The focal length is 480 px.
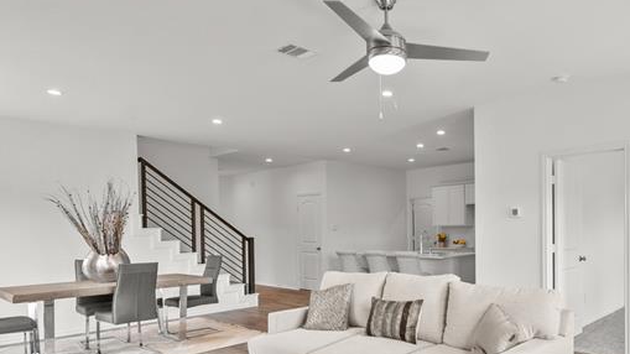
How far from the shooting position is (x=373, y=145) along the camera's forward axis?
25.6 ft

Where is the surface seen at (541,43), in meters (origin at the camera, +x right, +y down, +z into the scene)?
(1.71, -1.00, 3.43)

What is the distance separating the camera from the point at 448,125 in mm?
6236

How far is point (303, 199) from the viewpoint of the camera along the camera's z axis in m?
10.1

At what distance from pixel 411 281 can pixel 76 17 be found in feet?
9.03

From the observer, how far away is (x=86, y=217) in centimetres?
699

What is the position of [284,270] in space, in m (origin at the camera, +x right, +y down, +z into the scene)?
(-0.56, 2.06, 10.55)

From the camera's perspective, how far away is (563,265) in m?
4.56

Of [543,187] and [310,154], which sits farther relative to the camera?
[310,154]

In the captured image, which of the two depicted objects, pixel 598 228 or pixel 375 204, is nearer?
pixel 598 228

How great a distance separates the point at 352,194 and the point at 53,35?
6.51m

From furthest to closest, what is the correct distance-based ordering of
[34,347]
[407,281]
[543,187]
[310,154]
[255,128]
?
[310,154] → [255,128] → [34,347] → [543,187] → [407,281]

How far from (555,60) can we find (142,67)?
3.40m

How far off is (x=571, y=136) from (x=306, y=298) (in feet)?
18.8

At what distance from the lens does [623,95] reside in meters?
3.88

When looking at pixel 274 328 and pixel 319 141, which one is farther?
pixel 319 141

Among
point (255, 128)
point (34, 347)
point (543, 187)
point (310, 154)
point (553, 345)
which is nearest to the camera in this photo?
point (553, 345)

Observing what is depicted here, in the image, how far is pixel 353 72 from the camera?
3.20m

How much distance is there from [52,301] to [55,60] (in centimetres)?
251

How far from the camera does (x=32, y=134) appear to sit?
22.3 ft

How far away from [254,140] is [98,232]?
273 centimetres

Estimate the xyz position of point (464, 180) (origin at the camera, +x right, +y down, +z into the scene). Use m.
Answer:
(3.03, 0.05, 9.14)

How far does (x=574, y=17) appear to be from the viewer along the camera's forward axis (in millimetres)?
2986
